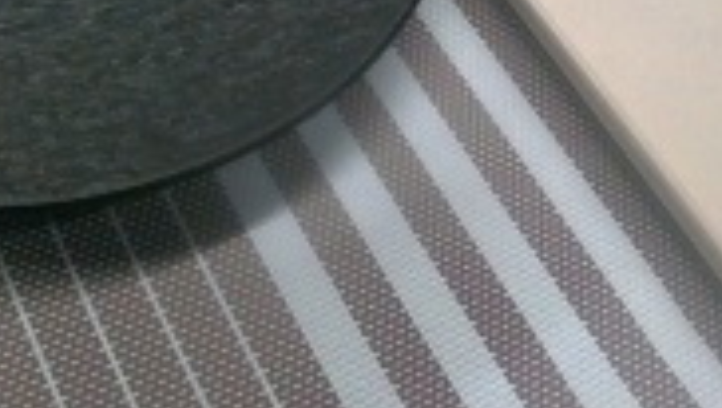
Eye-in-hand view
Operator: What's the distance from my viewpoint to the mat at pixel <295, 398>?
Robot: approx. 17.7 cm
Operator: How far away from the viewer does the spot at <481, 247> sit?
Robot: approx. 19.8 cm
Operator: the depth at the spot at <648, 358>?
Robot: approx. 19.1 cm
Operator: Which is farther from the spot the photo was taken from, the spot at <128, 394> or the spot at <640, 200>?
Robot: the spot at <640, 200>
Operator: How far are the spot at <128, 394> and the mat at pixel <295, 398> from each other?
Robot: approx. 3.4 cm
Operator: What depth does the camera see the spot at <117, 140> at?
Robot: approx. 17.7 cm
